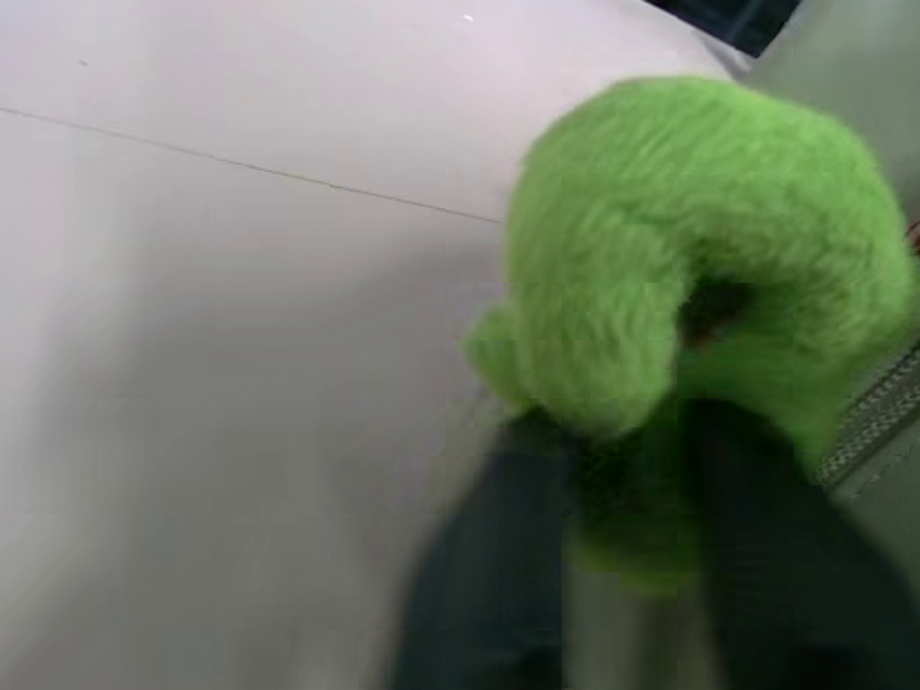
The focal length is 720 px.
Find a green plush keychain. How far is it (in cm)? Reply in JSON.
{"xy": [709, 247], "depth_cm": 7.5}
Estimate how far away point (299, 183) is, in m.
0.21
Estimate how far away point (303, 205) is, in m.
0.21
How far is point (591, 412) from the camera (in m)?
0.08
